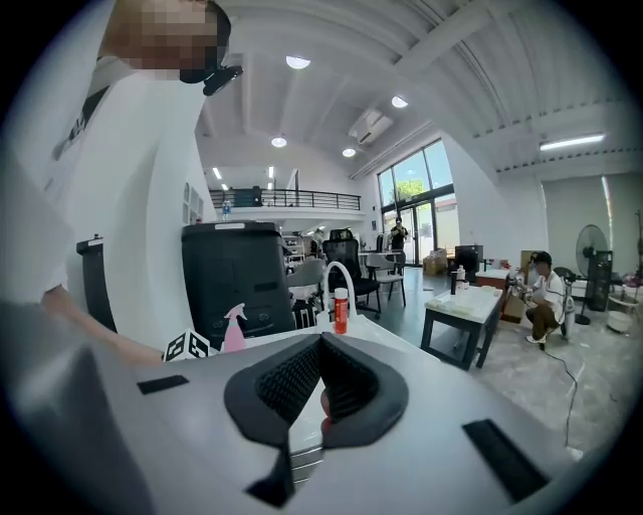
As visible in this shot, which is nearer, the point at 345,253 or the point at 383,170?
the point at 345,253

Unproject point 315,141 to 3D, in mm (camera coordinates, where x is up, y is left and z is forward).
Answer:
(4849, 249, 5267)

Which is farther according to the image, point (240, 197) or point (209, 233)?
point (240, 197)

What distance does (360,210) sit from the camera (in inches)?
275.51

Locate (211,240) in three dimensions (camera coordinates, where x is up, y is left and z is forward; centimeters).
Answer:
(8.6, 49.2, 58.6)

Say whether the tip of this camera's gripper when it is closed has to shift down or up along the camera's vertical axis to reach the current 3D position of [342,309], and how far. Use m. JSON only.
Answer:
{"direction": "down", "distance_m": 0.158}

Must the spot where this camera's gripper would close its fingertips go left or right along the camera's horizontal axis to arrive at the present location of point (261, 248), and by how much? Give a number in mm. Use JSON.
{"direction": "left", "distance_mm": 291}

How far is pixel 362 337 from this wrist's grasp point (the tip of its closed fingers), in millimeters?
629

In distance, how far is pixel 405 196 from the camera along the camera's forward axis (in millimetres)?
5091

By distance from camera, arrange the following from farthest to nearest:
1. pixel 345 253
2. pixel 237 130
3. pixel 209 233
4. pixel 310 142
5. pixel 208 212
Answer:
1. pixel 310 142
2. pixel 237 130
3. pixel 208 212
4. pixel 345 253
5. pixel 209 233

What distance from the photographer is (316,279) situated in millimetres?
1597

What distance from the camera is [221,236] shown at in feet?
1.983

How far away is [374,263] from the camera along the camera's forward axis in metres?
2.137

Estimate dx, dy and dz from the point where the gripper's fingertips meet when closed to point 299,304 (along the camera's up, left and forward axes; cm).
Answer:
(-34.3, 19.2, 122.0)

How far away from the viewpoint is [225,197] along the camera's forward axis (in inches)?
200.53

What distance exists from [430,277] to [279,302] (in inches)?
167.96

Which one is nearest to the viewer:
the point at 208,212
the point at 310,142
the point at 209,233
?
the point at 209,233

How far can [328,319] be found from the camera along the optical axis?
2.024 ft

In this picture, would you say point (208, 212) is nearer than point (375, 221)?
Yes

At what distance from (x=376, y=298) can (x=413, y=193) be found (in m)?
4.558

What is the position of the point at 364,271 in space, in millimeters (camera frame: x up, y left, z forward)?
(-157, -608, 2143)

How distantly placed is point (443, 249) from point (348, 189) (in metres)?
4.816

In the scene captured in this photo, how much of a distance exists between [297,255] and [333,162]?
14.744 feet

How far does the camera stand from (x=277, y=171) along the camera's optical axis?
5.509 metres

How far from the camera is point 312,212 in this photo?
6257 mm

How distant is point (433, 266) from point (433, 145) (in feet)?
13.084

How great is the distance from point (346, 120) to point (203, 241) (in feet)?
20.290
